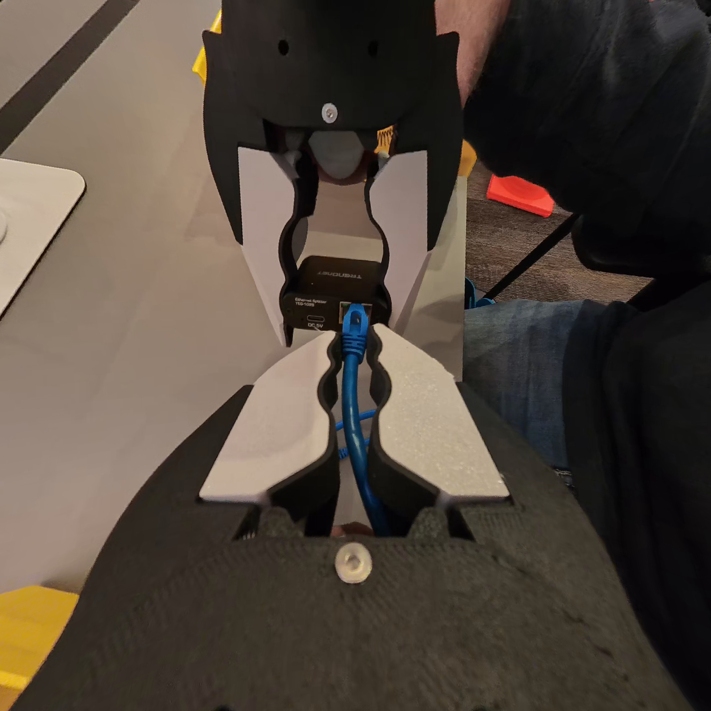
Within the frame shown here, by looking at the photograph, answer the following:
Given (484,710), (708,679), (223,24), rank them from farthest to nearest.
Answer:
(708,679)
(223,24)
(484,710)

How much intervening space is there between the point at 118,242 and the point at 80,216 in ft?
0.198

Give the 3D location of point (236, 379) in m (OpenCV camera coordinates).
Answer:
(-0.112, 0.022, 0.281)

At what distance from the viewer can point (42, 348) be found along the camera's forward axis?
0.915 feet

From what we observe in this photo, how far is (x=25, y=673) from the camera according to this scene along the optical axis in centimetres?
12.6

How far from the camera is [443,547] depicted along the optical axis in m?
0.051

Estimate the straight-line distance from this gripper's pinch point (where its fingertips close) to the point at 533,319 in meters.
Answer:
0.313

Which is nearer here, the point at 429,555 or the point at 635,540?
the point at 429,555

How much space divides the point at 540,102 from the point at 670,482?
26.6 cm

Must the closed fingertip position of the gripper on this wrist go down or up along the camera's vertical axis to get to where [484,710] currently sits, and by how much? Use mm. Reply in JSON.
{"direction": "down", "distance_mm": 53}

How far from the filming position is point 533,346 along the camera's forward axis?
0.341m

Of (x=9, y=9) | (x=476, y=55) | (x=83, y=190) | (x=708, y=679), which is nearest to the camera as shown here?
(x=476, y=55)

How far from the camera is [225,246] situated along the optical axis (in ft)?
1.095

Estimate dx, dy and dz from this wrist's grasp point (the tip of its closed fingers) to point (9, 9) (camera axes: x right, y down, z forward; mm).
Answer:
(-543, -533, 325)

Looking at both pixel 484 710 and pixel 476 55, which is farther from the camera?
pixel 476 55

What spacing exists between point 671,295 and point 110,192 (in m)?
0.657

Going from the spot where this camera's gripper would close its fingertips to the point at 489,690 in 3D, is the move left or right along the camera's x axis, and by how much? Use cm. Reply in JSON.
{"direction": "right", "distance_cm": 1.7}

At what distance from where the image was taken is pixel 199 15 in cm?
49.5

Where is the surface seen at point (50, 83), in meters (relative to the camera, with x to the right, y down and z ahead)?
(-0.421, -0.376, 0.412)

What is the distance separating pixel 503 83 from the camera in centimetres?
16.8

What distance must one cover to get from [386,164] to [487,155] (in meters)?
0.140

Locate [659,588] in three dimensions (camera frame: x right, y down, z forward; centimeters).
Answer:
(22.0, 16.9, 21.6)

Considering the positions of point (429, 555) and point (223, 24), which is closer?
point (429, 555)

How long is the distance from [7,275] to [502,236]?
145.9 centimetres

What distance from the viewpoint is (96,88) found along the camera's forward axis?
16.32 inches

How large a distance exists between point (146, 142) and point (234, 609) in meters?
0.525

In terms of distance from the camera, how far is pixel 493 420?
8.1 centimetres
